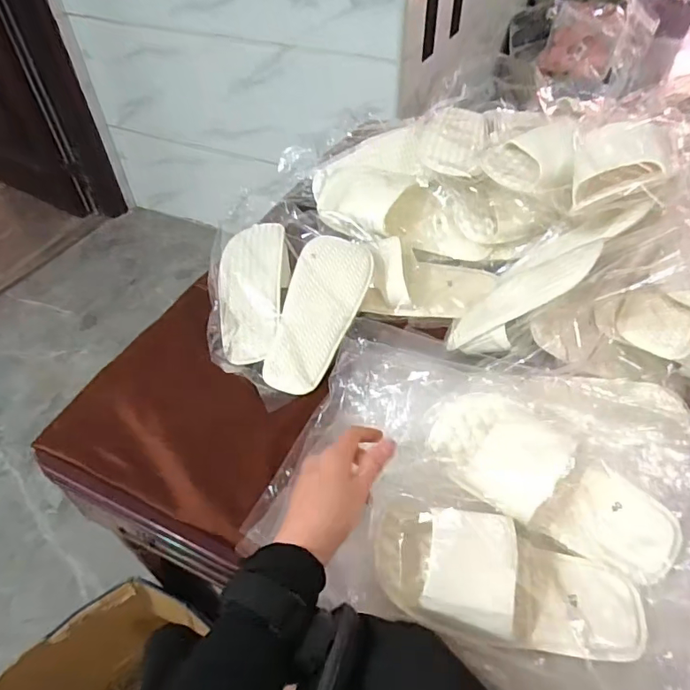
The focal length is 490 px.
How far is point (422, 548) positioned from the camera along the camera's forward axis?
0.42 m

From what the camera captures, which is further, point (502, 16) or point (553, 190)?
point (502, 16)

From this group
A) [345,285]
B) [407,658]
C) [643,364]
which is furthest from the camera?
[345,285]

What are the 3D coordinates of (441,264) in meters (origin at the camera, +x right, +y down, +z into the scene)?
(0.144, -0.119, 0.734)

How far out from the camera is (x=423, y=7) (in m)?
1.39

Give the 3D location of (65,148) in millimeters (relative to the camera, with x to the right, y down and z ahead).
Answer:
(-1169, -824, 2064)

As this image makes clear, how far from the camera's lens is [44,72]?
1.90 meters

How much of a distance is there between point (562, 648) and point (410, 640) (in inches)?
5.18

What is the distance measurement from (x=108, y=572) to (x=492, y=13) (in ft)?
7.83

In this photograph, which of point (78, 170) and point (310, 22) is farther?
point (78, 170)

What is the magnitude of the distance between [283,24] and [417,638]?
164.2 cm

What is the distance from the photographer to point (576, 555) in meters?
0.44

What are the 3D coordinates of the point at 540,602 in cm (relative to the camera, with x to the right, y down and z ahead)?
(16.6, 21.9, 41.8)

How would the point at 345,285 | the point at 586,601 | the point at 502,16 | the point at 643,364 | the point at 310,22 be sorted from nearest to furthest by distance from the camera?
the point at 586,601
the point at 643,364
the point at 345,285
the point at 310,22
the point at 502,16

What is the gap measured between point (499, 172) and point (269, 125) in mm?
1338

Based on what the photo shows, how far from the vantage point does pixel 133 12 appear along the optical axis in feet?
5.34

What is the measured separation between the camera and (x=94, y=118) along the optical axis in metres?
2.03

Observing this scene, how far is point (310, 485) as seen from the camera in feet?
1.31

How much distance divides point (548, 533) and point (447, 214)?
0.46 m

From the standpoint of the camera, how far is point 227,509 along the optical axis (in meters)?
0.50

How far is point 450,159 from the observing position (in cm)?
66.3

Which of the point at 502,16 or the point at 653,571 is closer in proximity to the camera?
the point at 653,571

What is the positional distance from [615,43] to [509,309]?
86.23 inches
